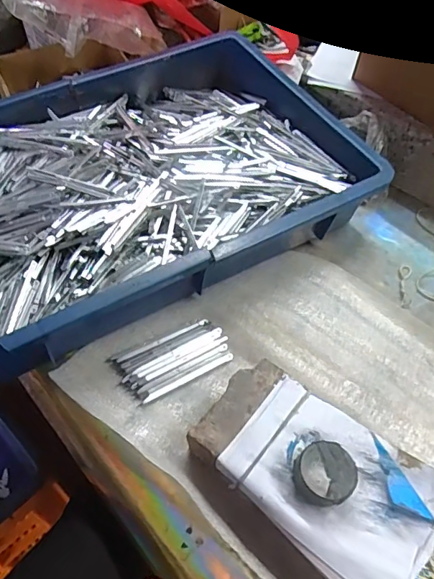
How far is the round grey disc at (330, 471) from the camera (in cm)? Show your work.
Opposite edges: (291, 471), (358, 471)
Real span ≈ 4.5 cm
Apparent span = 358 - 291 = 67 px
Focal length ≈ 490 px
Depth = focal length * real span / apparent span = 490 * 4.5 / 67 = 32.9 cm
